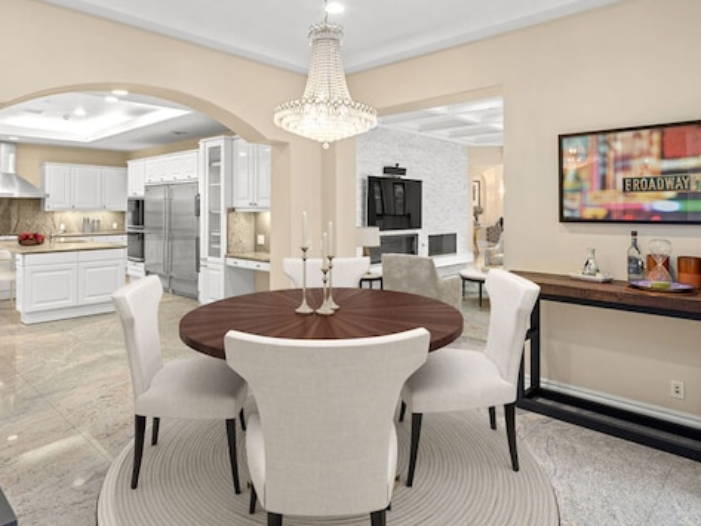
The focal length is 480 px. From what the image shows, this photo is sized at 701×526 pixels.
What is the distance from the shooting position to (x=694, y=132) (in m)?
2.92

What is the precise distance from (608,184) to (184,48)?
3389mm

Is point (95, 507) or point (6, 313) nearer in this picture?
point (95, 507)

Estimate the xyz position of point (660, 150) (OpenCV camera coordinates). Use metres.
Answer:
(1.90, -0.69, 3.04)

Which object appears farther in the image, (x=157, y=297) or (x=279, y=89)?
(x=279, y=89)

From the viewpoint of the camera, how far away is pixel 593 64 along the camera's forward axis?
3.31m

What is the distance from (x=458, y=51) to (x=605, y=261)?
6.68 ft

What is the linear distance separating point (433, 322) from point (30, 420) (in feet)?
8.71

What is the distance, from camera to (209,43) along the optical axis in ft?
13.0

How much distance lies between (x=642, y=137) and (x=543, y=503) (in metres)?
2.28

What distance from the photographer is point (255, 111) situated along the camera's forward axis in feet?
14.5

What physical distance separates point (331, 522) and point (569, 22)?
137 inches

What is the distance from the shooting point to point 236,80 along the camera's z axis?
428 centimetres

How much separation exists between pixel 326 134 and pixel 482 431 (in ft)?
6.79

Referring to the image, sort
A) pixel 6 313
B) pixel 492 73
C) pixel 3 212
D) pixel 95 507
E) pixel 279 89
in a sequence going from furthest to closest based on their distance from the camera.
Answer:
pixel 3 212 > pixel 6 313 > pixel 279 89 > pixel 492 73 > pixel 95 507

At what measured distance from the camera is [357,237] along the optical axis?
5.80 m

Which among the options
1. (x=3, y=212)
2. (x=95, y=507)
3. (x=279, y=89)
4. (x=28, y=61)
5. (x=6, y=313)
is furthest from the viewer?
(x=3, y=212)

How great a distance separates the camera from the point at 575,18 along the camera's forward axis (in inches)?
133

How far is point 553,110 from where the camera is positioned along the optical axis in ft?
11.5

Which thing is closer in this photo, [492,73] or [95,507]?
[95,507]

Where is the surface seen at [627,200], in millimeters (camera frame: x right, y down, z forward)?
(1781, -403, 3184)

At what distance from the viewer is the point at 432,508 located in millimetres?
2167

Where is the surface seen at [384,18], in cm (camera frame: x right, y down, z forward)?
(26, -187, 368)
